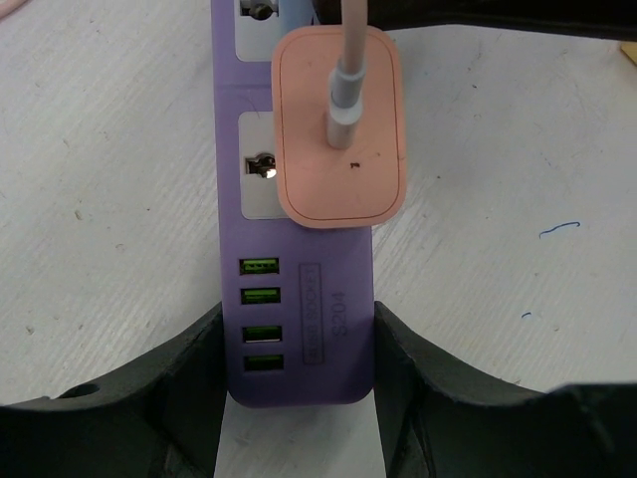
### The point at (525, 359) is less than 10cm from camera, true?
Nope

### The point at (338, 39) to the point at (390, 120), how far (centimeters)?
2.0cm

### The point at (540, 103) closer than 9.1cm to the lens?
Nope

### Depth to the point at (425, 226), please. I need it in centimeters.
16.9cm

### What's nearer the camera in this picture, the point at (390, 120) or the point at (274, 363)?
The point at (390, 120)

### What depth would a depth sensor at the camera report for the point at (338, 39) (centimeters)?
8.0cm

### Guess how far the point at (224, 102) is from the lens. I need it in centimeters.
11.5cm

